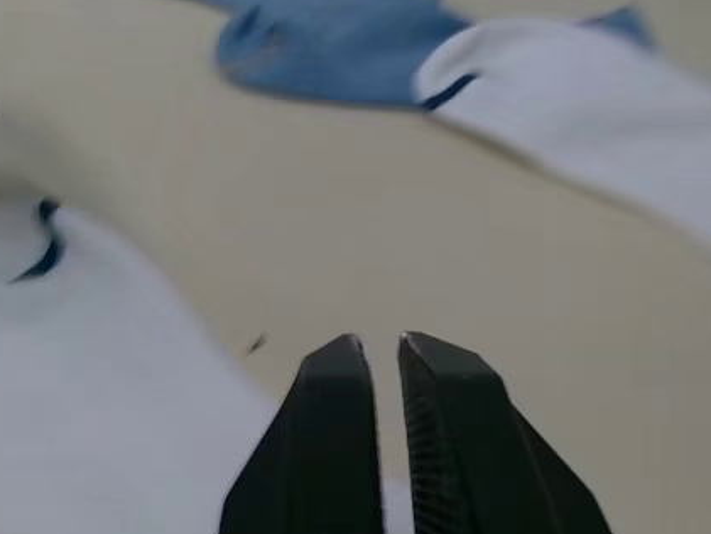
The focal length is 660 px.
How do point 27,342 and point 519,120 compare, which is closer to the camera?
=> Point 27,342
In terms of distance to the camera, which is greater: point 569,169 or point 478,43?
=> Point 478,43
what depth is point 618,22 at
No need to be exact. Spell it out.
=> Three hundred fourteen millimetres
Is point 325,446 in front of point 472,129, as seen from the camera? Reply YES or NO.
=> YES
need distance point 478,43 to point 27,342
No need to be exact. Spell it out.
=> Two hundred twenty-four millimetres
